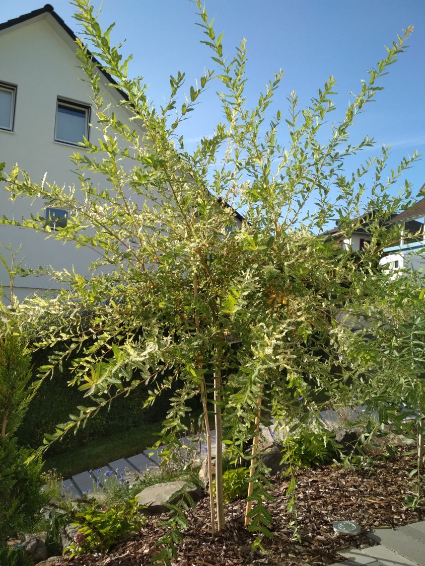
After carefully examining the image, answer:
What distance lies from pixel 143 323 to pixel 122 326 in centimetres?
50

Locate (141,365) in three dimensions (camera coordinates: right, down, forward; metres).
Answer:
(-0.27, 0.31, 1.66)

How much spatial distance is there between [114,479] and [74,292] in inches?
131

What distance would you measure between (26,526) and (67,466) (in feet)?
12.7

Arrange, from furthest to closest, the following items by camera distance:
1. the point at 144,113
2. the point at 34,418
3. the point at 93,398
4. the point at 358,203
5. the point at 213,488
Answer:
the point at 34,418, the point at 213,488, the point at 358,203, the point at 144,113, the point at 93,398

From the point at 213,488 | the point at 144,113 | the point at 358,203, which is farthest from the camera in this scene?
the point at 213,488

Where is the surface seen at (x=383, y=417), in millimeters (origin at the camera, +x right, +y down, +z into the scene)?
(641, 504, 1659)

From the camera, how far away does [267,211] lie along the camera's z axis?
7.87 feet

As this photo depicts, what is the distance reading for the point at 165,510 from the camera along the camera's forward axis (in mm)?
3459

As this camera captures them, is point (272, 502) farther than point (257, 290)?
Yes

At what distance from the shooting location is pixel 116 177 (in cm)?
225

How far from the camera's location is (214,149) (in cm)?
241

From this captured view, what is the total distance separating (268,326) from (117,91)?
1136cm

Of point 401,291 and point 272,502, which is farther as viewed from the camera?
point 272,502

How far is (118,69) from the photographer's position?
78.7 inches

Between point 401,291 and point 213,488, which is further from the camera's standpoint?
point 213,488

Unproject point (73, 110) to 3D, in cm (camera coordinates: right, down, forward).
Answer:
(-369, -458, 1175)

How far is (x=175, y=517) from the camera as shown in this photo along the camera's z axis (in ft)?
6.79

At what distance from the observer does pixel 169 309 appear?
7.49 feet

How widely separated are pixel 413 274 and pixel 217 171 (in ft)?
5.74

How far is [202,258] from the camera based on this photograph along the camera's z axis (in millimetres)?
2271

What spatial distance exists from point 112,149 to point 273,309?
3.65ft

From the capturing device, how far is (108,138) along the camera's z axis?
6.71 feet
